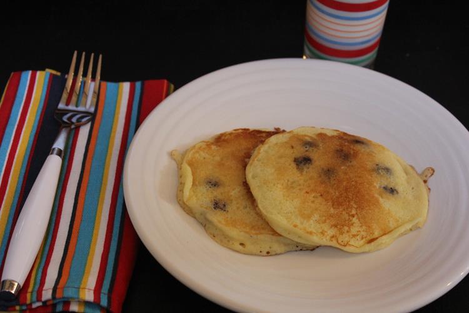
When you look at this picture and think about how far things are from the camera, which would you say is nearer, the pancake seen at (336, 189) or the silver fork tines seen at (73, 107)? The pancake.
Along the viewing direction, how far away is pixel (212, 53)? 80.2 cm.
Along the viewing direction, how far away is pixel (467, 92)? 76.3 cm.
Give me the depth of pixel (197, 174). 61.2 cm.
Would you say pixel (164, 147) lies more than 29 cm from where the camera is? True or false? True.
